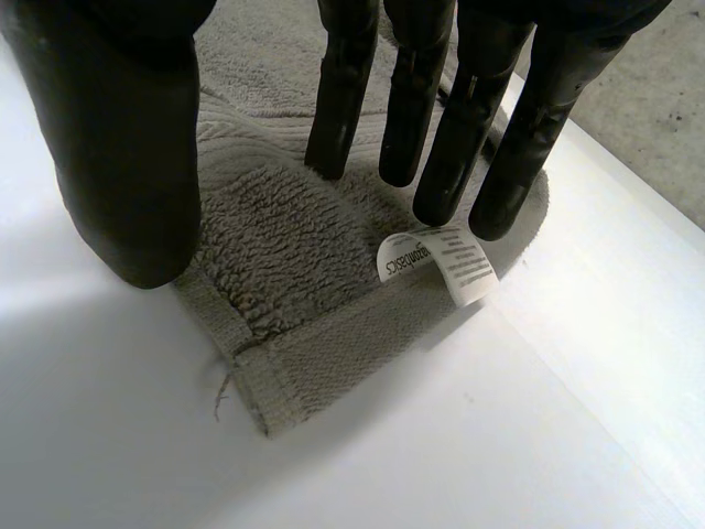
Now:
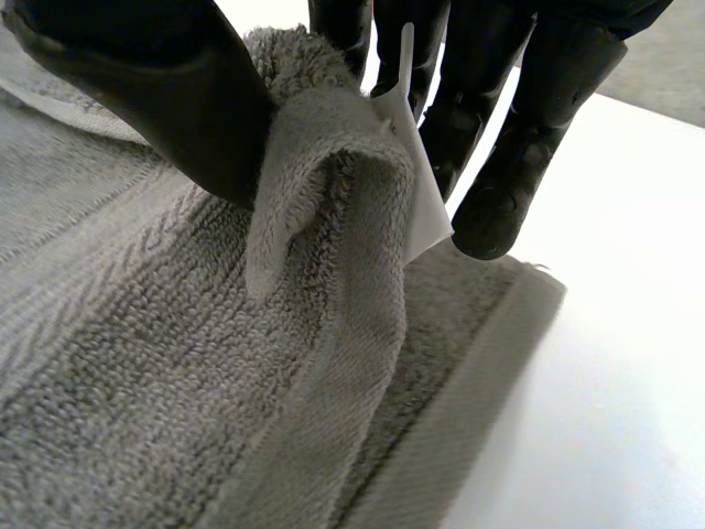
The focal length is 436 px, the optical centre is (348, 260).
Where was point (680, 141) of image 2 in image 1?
out of view
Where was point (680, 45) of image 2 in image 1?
out of view
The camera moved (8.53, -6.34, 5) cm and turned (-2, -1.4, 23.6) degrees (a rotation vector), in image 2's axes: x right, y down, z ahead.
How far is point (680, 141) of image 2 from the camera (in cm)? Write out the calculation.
In image 1: out of view, so can't triangulate
Estimated depth: about 41.6 cm
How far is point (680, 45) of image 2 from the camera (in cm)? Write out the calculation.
In image 1: out of view, so can't triangulate
Estimated depth: about 44.0 cm
